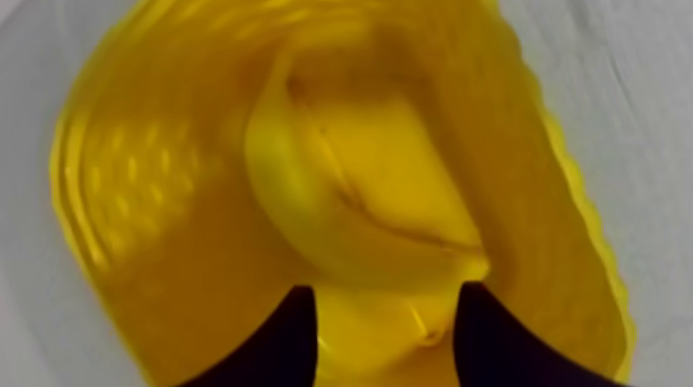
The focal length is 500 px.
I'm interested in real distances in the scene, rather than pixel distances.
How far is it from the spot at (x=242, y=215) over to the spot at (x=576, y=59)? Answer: 20.3 centimetres
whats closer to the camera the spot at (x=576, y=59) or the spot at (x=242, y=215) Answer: the spot at (x=576, y=59)
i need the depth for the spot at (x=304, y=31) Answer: 24.2 centimetres
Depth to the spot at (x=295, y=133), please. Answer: 26.1 centimetres
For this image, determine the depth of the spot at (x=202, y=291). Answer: 25.3 centimetres
